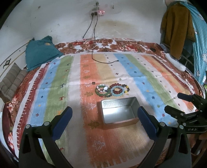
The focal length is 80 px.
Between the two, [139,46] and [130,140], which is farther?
[139,46]

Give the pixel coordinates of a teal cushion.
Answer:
(40, 51)

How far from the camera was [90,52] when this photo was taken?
734mm

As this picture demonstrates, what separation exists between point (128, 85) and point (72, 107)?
0.317 m

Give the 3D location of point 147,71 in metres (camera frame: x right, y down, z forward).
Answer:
(0.348, -0.110, 0.570)

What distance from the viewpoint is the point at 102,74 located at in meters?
0.499

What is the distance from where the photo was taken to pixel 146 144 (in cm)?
20.0

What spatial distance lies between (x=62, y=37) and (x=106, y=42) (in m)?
0.609

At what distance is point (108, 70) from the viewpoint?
0.539 metres

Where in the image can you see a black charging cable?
(108, 63)

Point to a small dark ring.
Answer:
[93,82]

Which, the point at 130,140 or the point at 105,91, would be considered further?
the point at 105,91

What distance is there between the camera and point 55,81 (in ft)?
1.399

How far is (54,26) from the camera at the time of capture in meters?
0.673

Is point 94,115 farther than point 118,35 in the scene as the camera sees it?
No

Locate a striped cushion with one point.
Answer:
(11,80)

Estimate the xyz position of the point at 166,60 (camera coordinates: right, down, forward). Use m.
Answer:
(0.871, -0.350, 0.839)

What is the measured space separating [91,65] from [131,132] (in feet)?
1.621

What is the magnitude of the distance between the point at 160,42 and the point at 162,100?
134.0cm

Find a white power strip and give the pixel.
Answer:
[174,62]

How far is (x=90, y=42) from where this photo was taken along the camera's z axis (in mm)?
893

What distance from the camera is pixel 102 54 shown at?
71.1 cm
